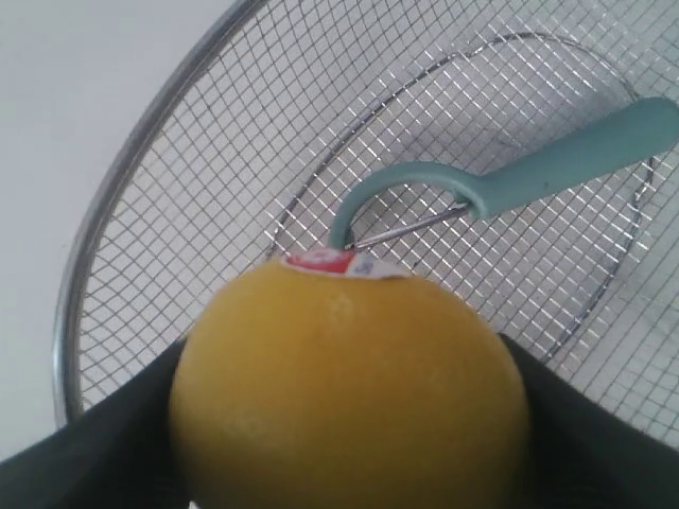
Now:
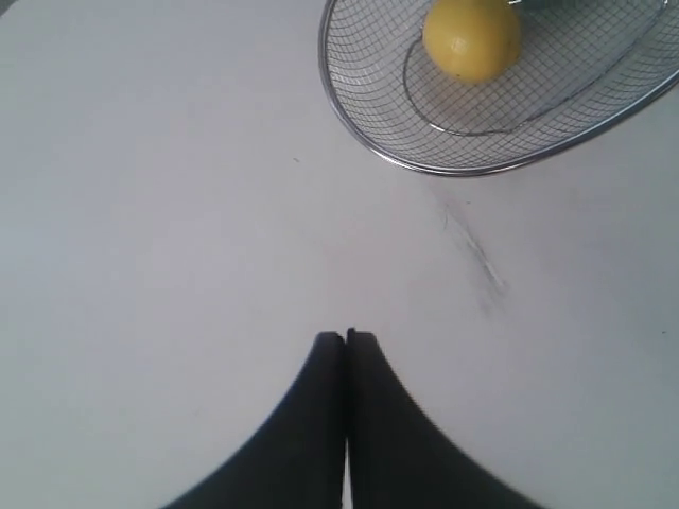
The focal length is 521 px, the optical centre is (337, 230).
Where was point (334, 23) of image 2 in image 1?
[86, 278]
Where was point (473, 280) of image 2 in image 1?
out of view
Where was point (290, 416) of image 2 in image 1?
on the gripper
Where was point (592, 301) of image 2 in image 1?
out of view
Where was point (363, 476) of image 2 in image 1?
on the gripper
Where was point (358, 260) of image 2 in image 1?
out of view
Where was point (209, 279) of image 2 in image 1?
out of view
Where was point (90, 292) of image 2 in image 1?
out of view
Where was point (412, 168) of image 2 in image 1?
out of view
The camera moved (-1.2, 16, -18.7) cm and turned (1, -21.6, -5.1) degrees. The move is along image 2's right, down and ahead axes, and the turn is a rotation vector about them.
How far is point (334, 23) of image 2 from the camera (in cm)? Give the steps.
Same point in image 1: (86, 278)
Lens distortion: small
Without the rotation = (86, 278) rotated by (-1, 21.6, 5.1) degrees = (296, 270)
Disparity in y = 270 - 23 = 247 px
Pixels from centre = 270 - 230 = 40 px
Depth = (focal length × move down - pixels from centre × move ahead) / disparity = (521 × 16 - 40 × (-18.7)) / 247 = (8336 - (-748)) / 247 = 9084 / 247 = 36.8 cm
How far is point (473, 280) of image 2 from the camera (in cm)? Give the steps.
Same point in image 1: out of view, so can't triangulate
Depth by eye ≈ 36.0 cm
